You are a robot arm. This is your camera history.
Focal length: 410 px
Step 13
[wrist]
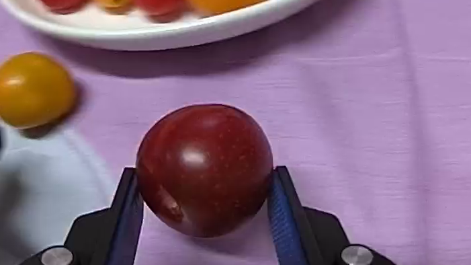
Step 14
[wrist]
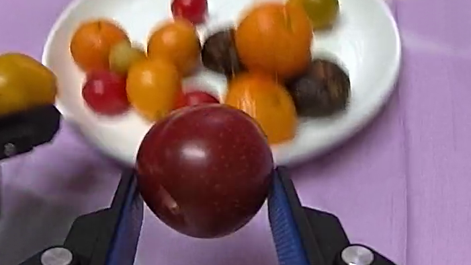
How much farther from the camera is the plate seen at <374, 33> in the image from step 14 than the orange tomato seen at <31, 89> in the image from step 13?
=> 11 cm
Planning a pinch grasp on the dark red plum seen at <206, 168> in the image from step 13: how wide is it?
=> approximately 4 cm
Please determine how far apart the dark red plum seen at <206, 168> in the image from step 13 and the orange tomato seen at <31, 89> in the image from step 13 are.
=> approximately 11 cm
